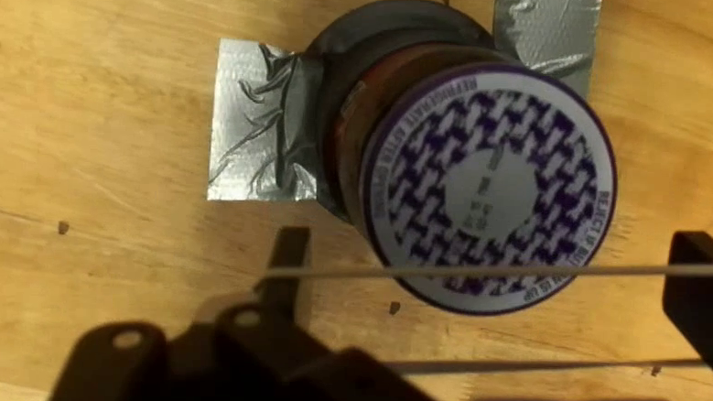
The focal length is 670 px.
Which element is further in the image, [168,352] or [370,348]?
[370,348]

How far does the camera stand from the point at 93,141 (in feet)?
0.933

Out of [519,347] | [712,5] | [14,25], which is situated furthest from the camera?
[519,347]

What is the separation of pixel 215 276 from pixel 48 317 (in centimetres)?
7.5

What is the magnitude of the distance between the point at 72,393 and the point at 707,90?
0.298 metres

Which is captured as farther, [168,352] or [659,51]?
[659,51]

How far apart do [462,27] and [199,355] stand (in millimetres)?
205

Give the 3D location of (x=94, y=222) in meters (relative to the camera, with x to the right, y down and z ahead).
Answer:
(-0.113, 0.009, 0.293)

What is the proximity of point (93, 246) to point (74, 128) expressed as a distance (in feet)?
0.171

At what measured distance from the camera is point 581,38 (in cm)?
29.1

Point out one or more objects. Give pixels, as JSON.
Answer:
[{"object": "upright jar", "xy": [490, 191]}, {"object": "rubber band", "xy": [645, 272]}]

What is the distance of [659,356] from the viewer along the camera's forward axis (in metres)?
0.334

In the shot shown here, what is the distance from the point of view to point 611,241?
12.48 inches

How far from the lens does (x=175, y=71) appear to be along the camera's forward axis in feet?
0.919

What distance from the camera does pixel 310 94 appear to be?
28.6cm

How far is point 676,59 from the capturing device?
0.979 ft

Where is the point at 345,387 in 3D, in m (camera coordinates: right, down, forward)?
(-0.001, 0.025, 0.091)

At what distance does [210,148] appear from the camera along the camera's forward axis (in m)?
0.289
